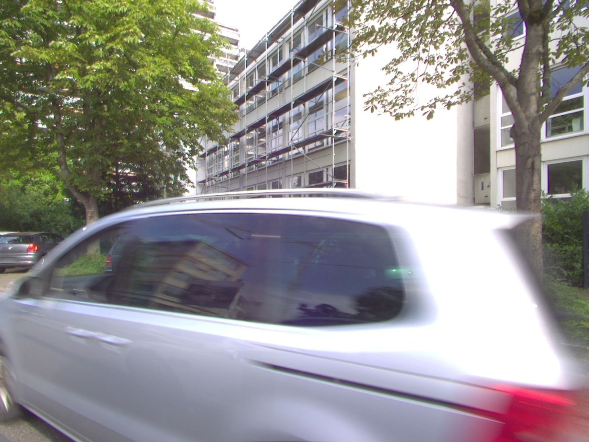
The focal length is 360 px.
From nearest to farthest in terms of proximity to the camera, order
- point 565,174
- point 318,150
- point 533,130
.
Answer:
1. point 533,130
2. point 318,150
3. point 565,174

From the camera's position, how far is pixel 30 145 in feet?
46.7

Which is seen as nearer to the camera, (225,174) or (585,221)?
(585,221)

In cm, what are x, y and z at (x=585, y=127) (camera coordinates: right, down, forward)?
(1104, -340, 1413)

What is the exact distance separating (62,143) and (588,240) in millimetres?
15967

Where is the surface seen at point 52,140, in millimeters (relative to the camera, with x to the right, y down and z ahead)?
(-10105, -3213, 14831)

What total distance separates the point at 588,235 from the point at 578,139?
7.39 metres

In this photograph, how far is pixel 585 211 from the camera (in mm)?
10077

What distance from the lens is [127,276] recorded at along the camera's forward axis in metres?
3.37

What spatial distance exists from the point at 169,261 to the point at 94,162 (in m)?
10.8

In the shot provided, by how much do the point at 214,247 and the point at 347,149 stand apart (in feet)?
45.5

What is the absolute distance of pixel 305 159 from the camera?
17.3 meters

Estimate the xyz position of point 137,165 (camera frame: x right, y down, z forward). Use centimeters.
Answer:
(-843, -287, 1922)

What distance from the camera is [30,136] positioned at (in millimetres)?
14274

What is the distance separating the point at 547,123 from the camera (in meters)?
5.93

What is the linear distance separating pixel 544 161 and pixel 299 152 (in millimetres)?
13249

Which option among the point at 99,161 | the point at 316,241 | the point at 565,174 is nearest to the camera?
the point at 316,241

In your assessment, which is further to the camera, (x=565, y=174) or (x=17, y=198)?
(x=17, y=198)

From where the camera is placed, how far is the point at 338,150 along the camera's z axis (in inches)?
612

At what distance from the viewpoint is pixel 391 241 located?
1368mm

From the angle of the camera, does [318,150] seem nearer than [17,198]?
Yes

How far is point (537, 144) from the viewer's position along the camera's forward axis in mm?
6030

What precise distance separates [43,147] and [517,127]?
1755cm
